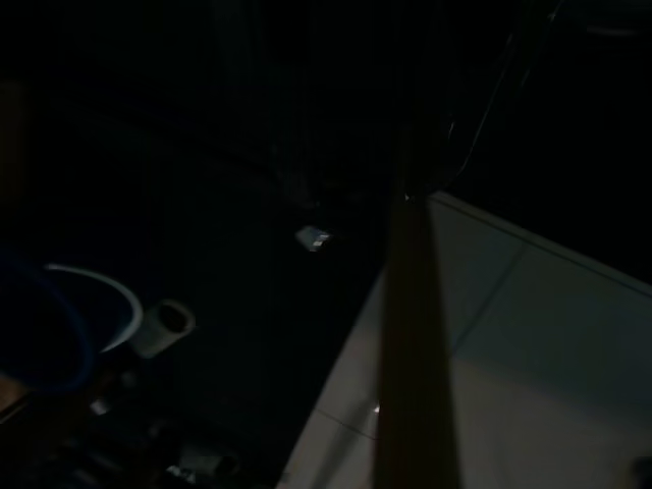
Input: I'd like the distance from the camera to the spot at <32, 276>. Give it in meters. Just the number.
Output: 0.558
Input: Which is at less depth: the spot at <72, 268> or the spot at <586, 462>?
Output: spot at <72, 268>
Input: Where along the depth axis is the spot at <574, 417>, counting from the camera? Give it in meters. Just the number.
Output: 0.736
Input: Distance of the spot at <586, 462> relative to the spot at <32, 276>? Give it in meters. Just the number.
Output: 1.002
